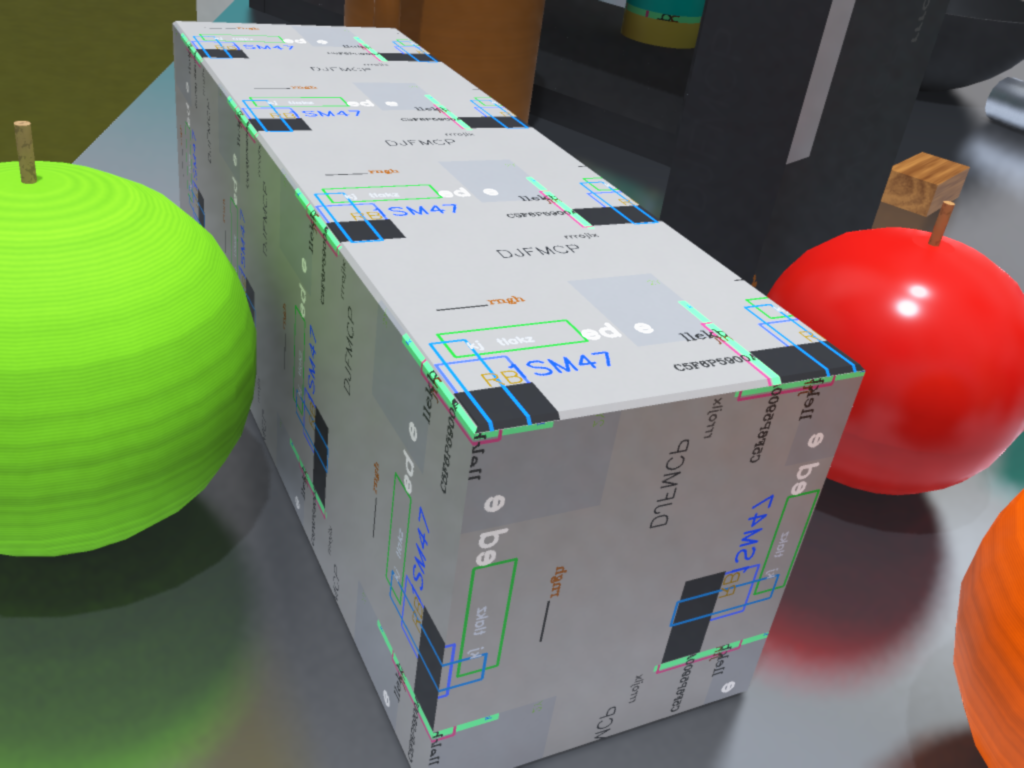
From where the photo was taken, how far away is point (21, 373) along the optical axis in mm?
153

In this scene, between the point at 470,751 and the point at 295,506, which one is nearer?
the point at 470,751

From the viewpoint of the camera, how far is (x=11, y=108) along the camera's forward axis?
2.63 m

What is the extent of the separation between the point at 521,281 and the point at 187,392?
61 millimetres

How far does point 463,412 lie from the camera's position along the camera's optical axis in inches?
4.91

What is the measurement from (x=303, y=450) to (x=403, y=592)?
0.06m

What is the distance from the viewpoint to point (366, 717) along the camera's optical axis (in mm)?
170

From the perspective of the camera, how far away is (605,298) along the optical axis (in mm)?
158

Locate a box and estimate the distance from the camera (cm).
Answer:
[500, 395], 12.8 cm

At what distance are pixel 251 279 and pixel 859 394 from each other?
5.40 inches

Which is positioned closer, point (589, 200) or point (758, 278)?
point (589, 200)

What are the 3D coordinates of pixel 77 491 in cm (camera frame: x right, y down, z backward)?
(-7.1, 1.8, -16.3)

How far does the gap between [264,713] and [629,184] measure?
30.7cm

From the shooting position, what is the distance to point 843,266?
0.23m

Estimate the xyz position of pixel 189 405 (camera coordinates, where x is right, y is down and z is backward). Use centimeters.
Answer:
(-5.5, 0.4, -17.1)

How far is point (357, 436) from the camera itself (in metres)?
0.17

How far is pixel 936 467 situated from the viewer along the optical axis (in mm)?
222

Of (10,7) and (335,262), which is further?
(10,7)
